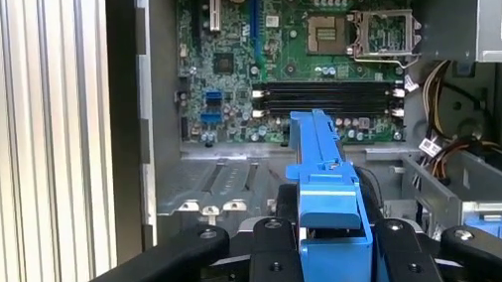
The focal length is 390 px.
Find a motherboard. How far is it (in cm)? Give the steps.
Location: (294, 21)
Edges: (178, 29), (413, 29)
Apparent size = 413 − 178 = 235 px
Physical size ≈ 24.6 cm
Depth = focal length × physical size ÷ apparent size = 390 × 24.6 ÷ 235 = 40.8 cm
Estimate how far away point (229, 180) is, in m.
0.362
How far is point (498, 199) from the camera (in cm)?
32.3
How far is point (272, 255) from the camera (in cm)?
9.7
